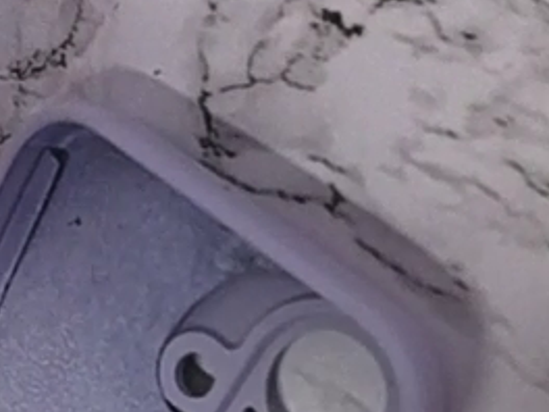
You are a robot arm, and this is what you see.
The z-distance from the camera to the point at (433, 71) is 89 millimeters.
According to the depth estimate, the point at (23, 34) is 122 millimeters from the camera.
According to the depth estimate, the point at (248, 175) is 99 millimeters from the camera.
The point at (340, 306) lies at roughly 87 millimeters from the camera.
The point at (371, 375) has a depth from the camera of 89 millimeters.
